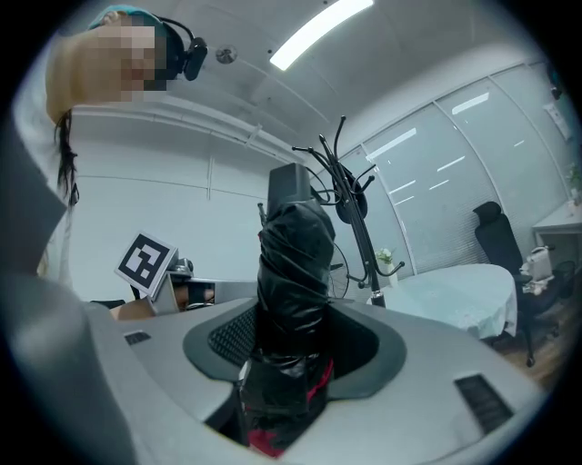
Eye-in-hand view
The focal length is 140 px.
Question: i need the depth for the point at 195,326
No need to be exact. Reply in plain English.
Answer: The range from the camera to the point at 195,326 is 5 cm.

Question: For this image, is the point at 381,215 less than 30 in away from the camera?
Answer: nope

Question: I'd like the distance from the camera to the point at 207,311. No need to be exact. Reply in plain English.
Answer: Looking through the camera, the point at 207,311 is about 7 cm away.

